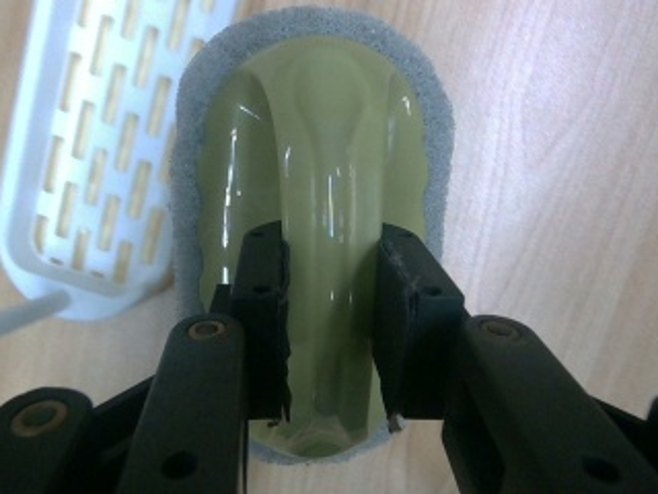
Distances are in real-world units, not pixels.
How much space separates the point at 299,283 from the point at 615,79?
14.8 centimetres

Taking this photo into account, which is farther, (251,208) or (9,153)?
(9,153)

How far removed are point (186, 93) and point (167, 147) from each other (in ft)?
0.136

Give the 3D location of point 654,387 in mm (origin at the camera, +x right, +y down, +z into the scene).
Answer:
(125, 54, 184)

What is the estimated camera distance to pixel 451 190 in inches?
6.88

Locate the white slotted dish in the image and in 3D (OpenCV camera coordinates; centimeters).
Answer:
[97, 163], at (-8.9, -3.2, 16.3)

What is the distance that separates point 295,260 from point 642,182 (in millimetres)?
148

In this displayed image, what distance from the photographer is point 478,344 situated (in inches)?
2.84

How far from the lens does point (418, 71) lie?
12.0cm

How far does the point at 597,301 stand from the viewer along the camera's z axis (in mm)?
179

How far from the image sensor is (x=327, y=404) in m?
0.098

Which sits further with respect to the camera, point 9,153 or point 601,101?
point 601,101

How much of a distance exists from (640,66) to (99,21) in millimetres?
195

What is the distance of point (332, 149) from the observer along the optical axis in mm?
93

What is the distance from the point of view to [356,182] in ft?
0.308

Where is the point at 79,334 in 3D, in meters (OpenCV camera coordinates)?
(-0.110, 0.038, 0.186)

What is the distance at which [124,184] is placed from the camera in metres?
0.164

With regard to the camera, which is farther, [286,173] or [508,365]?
[286,173]
